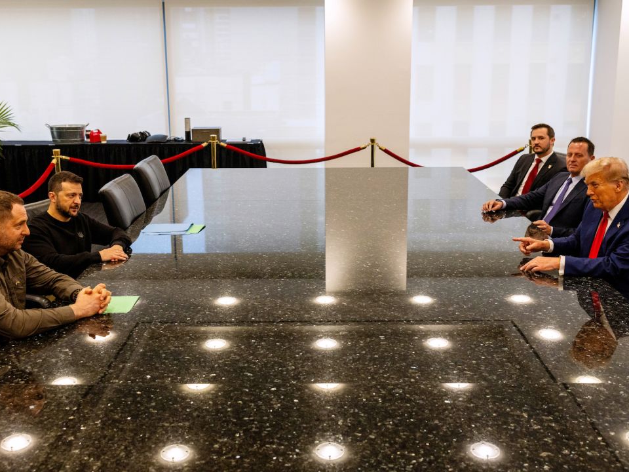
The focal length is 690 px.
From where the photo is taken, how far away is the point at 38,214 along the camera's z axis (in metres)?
3.16

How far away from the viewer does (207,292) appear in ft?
6.54

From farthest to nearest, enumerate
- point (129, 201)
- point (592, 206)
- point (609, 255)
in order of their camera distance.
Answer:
point (129, 201) → point (592, 206) → point (609, 255)

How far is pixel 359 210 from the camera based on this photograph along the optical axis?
11.1 feet

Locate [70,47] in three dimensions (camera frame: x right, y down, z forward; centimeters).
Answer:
(-290, -224, 824)

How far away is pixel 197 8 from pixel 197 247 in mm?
6296

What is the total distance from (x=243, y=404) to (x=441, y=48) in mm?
7571

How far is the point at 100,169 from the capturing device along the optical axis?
24.6ft

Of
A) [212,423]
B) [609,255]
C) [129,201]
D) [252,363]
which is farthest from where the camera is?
[129,201]

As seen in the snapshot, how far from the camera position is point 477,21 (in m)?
8.13

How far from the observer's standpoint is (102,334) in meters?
1.68

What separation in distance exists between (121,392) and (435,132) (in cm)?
754

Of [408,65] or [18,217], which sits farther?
[408,65]

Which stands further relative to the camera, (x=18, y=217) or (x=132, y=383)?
(x=18, y=217)

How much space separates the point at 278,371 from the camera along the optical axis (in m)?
1.43

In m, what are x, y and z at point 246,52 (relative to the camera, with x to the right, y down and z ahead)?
(-0.82, -2.19, 8.29)

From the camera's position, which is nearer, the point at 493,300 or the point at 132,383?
the point at 132,383

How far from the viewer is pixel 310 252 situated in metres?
2.50

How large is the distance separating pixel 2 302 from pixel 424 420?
1.25 metres

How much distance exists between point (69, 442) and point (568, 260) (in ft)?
5.58

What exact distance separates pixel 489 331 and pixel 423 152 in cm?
704

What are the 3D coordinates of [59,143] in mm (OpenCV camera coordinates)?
(-2775, -1008, 7538)

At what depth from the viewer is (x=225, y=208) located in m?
3.52
